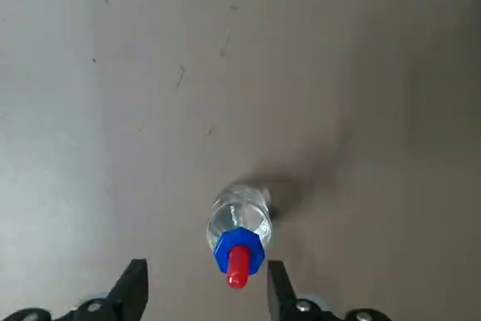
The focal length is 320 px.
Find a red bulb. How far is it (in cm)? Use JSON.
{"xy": [239, 267], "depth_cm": 21.1}
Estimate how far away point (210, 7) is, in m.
0.300
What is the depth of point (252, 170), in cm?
32.5
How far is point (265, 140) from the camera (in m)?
0.319
